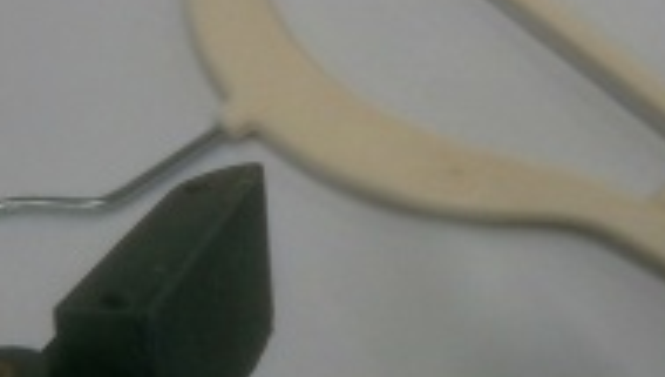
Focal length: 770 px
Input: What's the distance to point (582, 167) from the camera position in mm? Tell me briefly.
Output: 150 millimeters from the camera.
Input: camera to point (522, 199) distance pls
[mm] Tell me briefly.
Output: Estimated at 144 millimeters.
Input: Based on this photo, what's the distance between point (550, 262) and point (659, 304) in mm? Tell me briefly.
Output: That's roughly 21 millimeters.
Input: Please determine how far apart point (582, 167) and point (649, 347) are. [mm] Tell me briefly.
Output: roughly 39 millimeters
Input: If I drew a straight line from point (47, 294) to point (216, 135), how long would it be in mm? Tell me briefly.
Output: ~43 millimeters
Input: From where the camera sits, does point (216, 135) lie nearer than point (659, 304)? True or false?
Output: False
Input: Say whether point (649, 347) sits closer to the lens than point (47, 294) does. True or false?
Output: True
